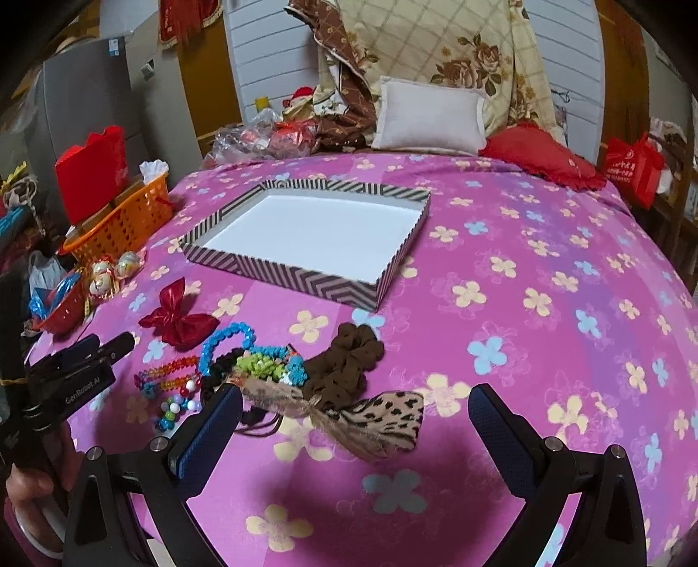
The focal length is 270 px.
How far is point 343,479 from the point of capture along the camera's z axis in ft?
0.516

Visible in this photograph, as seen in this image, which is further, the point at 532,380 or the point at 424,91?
the point at 424,91

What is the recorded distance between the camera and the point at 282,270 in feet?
0.891

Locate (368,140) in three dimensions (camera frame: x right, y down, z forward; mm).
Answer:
(62, -617, 838)

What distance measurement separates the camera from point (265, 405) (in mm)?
187

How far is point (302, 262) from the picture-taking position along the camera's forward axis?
0.327 metres

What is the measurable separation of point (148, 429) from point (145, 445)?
0.054 feet

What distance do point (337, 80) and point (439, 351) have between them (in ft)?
3.392

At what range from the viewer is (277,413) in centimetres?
19.5

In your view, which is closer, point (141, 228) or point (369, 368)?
point (369, 368)

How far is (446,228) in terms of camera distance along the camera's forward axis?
1.168 ft

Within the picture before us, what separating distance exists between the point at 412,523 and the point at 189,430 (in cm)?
14.7

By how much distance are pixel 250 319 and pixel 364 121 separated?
877 mm

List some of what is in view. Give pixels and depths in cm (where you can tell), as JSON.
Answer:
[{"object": "brown scrunchie", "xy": [349, 362]}, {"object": "leopard-print hair tie", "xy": [388, 419]}, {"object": "white floor", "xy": [313, 229], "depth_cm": 38.1}, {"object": "pink flowered cloth", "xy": [545, 244], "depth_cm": 31.7}]

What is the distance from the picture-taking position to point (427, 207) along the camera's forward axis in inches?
14.11

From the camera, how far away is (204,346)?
241mm

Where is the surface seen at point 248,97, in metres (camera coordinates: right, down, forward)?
(-0.503, -1.037, 0.940)

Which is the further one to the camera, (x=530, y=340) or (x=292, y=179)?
(x=292, y=179)
